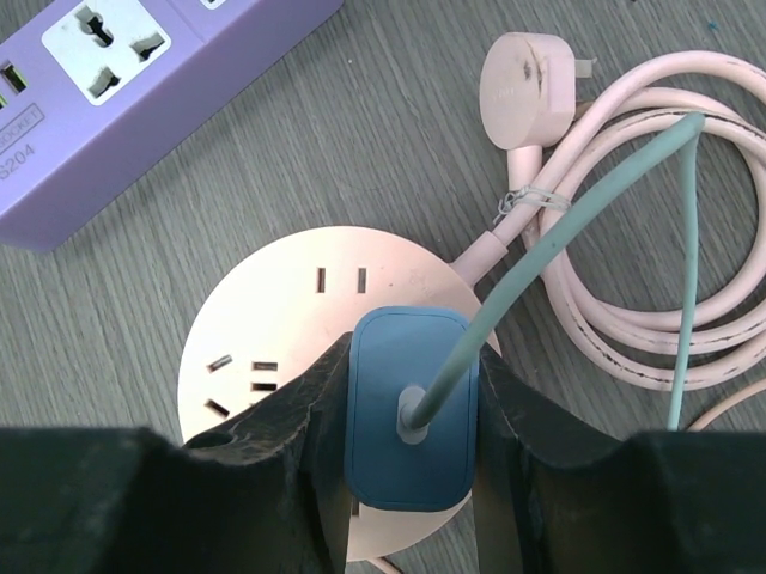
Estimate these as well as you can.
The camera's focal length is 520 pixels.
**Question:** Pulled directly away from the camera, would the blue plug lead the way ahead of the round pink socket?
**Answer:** No

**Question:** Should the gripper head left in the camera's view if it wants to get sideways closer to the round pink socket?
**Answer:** Yes

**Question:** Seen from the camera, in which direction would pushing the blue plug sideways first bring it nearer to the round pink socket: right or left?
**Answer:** Left

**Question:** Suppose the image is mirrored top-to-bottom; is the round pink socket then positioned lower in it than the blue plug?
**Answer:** Yes

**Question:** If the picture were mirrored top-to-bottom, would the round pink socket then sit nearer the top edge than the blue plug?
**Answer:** No

